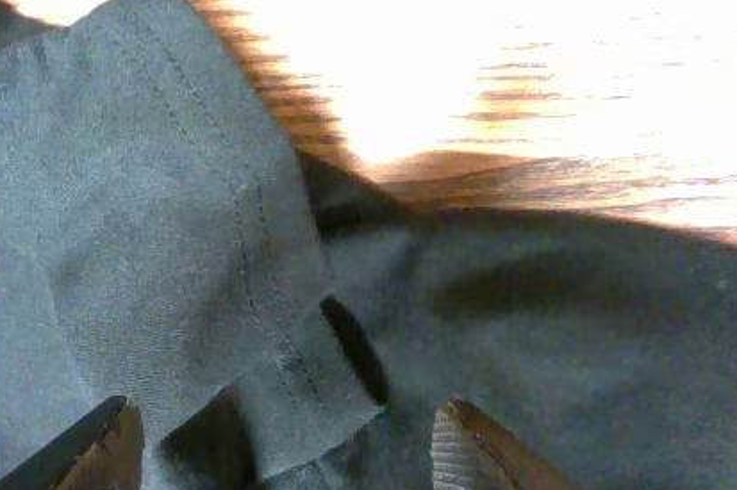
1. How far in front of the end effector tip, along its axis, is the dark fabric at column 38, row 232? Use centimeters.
around 7.0 cm
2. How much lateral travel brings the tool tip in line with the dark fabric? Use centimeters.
6.8 cm left
